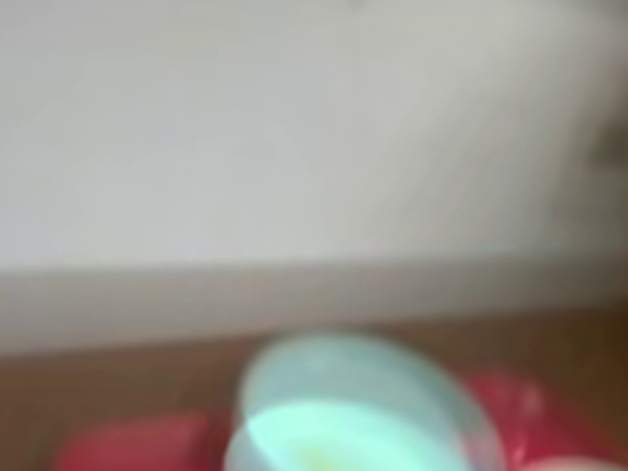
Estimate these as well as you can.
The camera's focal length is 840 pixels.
1. Of the plates at (359, 469) and pixel (47, 256), which is a longer way from the camera?
pixel (47, 256)
2. Next, the distance between the plates at (359, 469) and pixel (613, 240). I need it in millimeters. No need to be exact.
616
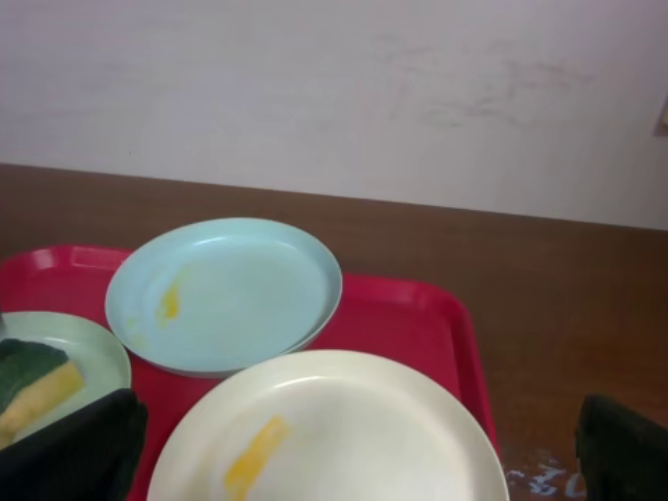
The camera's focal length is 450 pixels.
3. Of pixel (227, 48) and the white plate at (333, 432), which is a longer way from the camera?
pixel (227, 48)
4. Next, the distance between pixel (404, 131) and the white plate at (333, 432). I need it in millimeters. No need to be exact.
402
